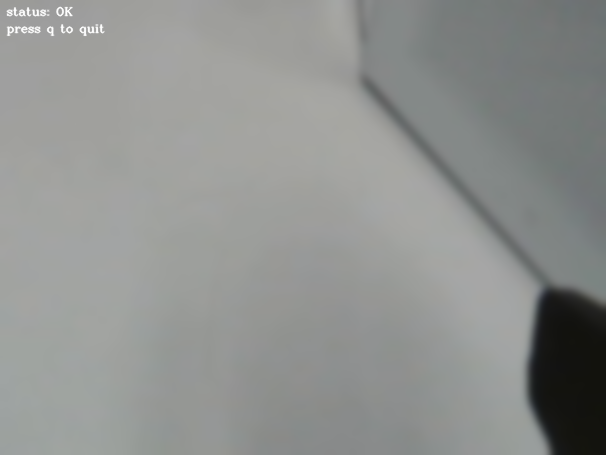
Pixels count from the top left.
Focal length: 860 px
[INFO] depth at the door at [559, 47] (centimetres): 38.3
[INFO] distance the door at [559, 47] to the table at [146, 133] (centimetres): 23.4
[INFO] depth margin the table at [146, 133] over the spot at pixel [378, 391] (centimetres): 10.6
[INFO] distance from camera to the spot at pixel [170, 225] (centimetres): 45.1
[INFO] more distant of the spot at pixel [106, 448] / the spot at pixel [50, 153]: spot at pixel [50, 153]
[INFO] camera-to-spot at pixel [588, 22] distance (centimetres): 36.3
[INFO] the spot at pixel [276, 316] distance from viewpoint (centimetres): 41.6
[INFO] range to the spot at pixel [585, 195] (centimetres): 40.4
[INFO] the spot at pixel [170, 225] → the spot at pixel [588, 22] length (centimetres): 22.2
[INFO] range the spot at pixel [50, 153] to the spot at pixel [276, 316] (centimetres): 16.7
